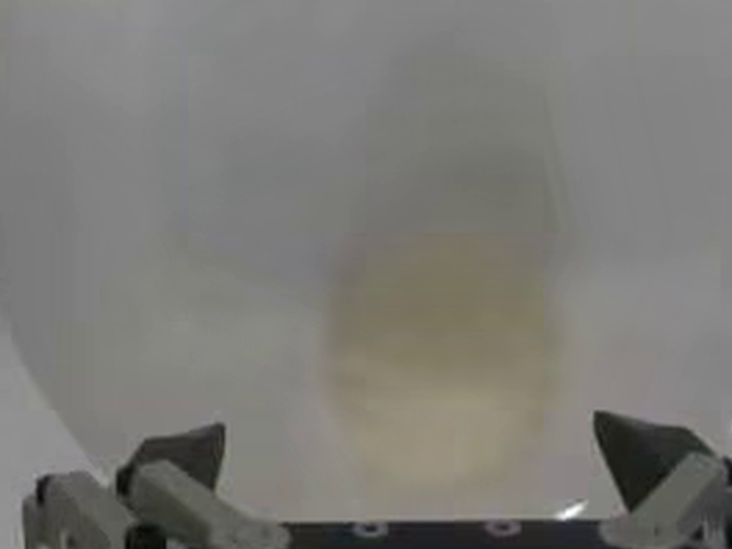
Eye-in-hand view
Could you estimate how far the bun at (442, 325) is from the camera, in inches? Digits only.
12.3
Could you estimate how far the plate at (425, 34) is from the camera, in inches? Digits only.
11.7
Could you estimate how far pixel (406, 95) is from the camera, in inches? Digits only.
11.7
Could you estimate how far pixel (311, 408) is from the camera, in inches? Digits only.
12.0
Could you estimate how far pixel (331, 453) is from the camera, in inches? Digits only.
12.0
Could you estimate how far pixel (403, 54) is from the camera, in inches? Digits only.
11.6
